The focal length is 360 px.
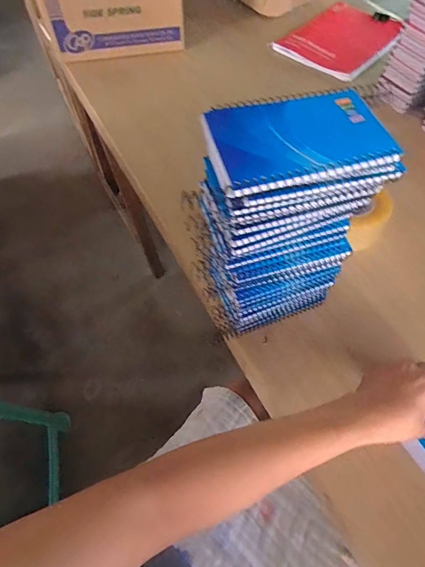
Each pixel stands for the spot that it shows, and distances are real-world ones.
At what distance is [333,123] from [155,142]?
42.52 inches

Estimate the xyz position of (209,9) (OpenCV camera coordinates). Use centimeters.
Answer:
(-1.0, -80.2, 104.9)

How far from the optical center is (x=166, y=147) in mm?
1273

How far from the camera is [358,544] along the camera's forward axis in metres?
0.376

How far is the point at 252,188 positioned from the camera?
0.244m

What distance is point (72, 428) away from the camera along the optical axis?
4.616ft

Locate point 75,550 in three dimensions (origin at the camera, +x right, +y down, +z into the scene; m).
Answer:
(-0.090, 0.177, 0.238)

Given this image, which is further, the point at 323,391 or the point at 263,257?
the point at 323,391

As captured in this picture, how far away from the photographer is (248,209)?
0.912 ft

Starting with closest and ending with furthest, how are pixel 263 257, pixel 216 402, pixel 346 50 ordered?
pixel 263 257 → pixel 216 402 → pixel 346 50

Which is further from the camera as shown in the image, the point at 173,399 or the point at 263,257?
the point at 173,399

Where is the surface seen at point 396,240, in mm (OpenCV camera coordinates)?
(309, -72, 601)

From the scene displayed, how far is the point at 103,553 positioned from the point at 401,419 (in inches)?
10.78

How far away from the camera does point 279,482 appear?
31.5 cm

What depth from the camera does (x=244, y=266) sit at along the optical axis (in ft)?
1.168

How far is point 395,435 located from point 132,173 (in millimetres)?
1242

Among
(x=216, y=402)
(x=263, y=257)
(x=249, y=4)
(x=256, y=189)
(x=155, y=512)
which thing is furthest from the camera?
(x=249, y=4)

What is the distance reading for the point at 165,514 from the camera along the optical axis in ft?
0.930

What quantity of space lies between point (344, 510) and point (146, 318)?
1335 millimetres

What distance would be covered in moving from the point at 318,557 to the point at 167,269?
4.552 feet

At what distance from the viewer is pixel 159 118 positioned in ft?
3.848

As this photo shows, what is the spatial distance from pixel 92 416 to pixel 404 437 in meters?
1.339

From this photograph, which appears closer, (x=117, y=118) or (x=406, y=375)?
(x=406, y=375)
